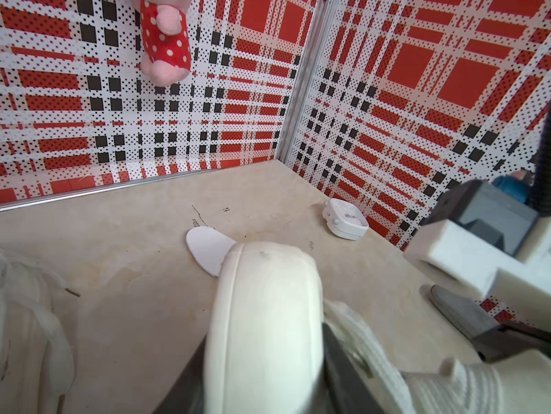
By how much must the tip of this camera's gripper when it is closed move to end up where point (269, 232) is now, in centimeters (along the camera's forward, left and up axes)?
(37.9, 1.0, 0.1)

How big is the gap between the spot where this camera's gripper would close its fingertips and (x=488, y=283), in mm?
94

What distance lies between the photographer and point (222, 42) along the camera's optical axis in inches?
19.07

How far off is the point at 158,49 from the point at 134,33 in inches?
3.94

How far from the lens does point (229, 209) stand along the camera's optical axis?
497 mm

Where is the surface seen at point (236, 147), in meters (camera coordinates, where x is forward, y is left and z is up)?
(0.670, 0.116, 0.163)

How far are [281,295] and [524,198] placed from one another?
0.12m

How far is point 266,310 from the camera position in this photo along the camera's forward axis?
7.1cm

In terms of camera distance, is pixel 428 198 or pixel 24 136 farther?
pixel 428 198

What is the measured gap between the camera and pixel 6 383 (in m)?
0.16

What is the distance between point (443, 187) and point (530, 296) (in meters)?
0.50

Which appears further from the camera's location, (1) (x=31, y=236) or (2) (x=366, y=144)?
(2) (x=366, y=144)

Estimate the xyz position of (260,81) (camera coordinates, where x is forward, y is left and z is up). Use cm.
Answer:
(60.3, 4.1, 30.7)

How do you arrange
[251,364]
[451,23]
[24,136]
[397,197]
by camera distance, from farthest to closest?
[397,197] > [451,23] > [24,136] > [251,364]

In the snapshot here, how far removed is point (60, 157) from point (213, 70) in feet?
1.11

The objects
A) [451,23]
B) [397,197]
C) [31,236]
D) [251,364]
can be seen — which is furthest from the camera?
[397,197]

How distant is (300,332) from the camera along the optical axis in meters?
0.07

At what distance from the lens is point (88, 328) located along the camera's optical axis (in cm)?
26.1

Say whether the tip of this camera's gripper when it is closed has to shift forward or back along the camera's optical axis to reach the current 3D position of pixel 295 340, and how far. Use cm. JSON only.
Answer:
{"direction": "back", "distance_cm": 2.7}

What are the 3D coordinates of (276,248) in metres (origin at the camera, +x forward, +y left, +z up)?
(0.088, 0.000, -0.014)

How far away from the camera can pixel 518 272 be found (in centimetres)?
9.8

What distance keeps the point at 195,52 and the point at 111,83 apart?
0.17 meters

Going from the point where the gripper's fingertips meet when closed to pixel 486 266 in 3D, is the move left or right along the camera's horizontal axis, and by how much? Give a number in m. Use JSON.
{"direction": "right", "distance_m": 0.092}

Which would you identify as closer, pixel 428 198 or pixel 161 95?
pixel 161 95

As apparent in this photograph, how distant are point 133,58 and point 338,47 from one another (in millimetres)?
487

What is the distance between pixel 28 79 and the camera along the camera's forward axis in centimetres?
32.3

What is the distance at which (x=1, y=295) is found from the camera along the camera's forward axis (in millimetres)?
172
